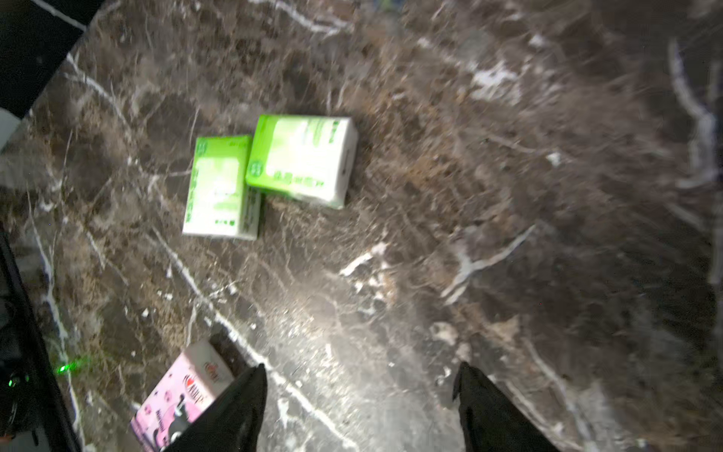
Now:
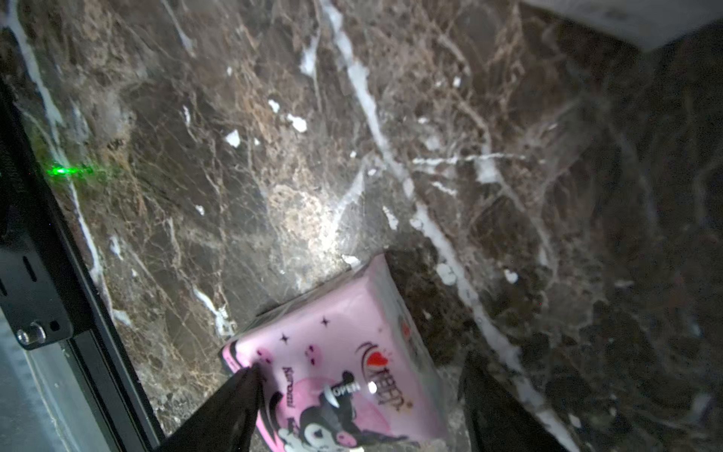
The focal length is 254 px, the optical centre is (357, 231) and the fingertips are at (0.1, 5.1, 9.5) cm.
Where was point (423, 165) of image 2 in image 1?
[213, 295]
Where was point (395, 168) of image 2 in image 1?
[204, 300]
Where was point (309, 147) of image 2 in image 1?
[174, 304]
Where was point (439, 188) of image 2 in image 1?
[220, 301]
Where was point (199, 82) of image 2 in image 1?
[130, 294]
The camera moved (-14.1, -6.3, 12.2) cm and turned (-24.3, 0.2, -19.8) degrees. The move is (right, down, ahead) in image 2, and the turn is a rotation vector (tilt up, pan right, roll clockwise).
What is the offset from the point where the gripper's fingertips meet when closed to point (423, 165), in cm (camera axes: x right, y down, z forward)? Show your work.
Match in image 1: (213, 295)
Lens distortion: small
Corrected for the turn = (213, 295) rotated by (24.3, -0.2, 19.8) degrees = (214, 133)
Parallax in x = 214 - 423 = -209 px
Pixels from centre = 214 - 357 = -143 px
Depth = (focal length * move right - pixels from centre * move ahead) / parallax = (254 * (-14.1) - (-143) * 12.2) / (-209) = (-3581.4 - (-1744.6)) / (-209) = -1836.8 / (-209) = 8.8 cm
Right of the camera ≈ 2.3 cm
Down from the camera ≈ -2.1 cm
Offset = (right, down, depth) - fingertips = (2.3, -2.1, 8.8) - (0.1, 5.1, 9.5) = (2.2, -7.2, -0.7) cm
Between the fingers? no
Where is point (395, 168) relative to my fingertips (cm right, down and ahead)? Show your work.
Match in image 1: (204, 300)
Lens distortion: small
Corrected for the turn = (204, 300) rotated by (24.3, -0.2, 19.8) degrees = (204, 135)
Parallax in x = 204 - 395 = -191 px
Pixels from centre = 204 - 357 = -153 px
Depth = (focal length * move right - pixels from centre * move ahead) / parallax = (254 * (-14.1) - (-153) * 12.2) / (-191) = (-3581.4 - (-1866.6)) / (-191) = -1714.8 / (-191) = 9.0 cm
Right of the camera = (x - centre x) * depth / focal length = (395 - 357) * 9.0 / 254 = 1.3 cm
Down from the camera = (y - centre y) * depth / focal length = (168 - 231) * 9.0 / 254 = -2.2 cm
Offset = (right, down, depth) - fingertips = (1.3, -2.2, 9.0) - (0.1, 5.1, 9.5) = (1.2, -7.3, -0.5) cm
Between the fingers? no
